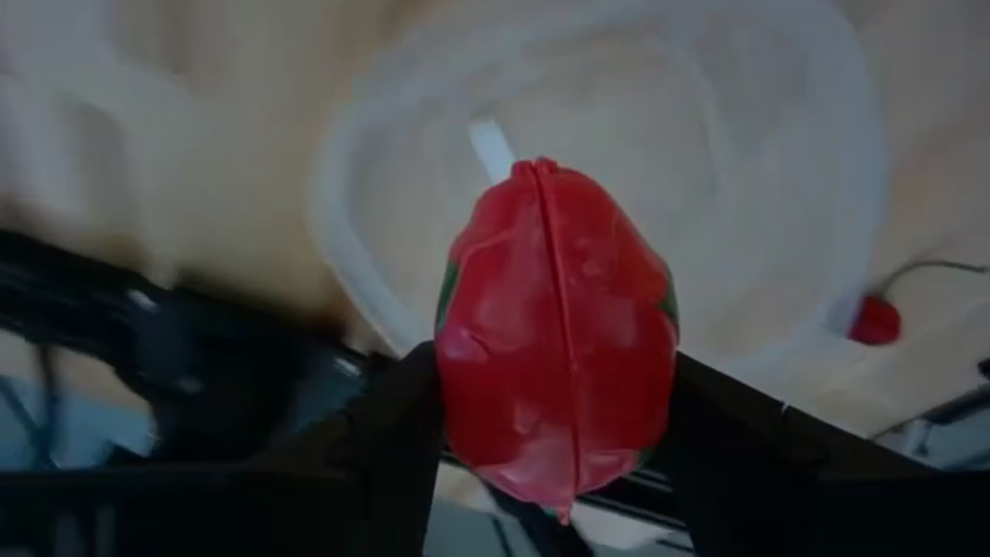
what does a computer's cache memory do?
It keeps frequently used data close to the processor so it can be read faster.

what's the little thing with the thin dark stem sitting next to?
It's next to the round, whitish, see-through item on the wooden surface.

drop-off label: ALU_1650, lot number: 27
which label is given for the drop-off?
The drop-off label is ALU_1650.

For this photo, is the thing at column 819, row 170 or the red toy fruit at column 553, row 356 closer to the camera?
the red toy fruit

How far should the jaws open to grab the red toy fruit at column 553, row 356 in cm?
4.0cm

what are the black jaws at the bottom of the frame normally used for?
gripping and picking up objects

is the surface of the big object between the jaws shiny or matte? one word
Shiny

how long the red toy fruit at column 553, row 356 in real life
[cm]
5.8cm

